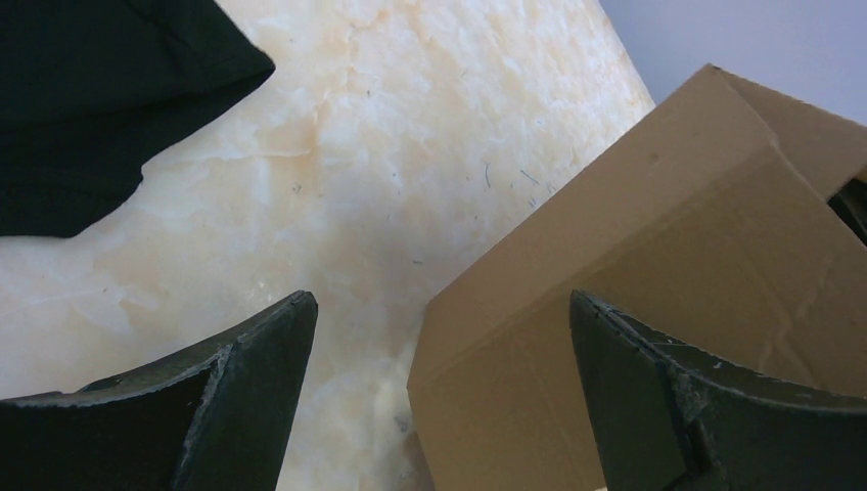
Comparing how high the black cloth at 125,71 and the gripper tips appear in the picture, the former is higher.
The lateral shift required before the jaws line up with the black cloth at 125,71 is 12.7 cm left.
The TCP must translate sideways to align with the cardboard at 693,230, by 7.0 cm right.
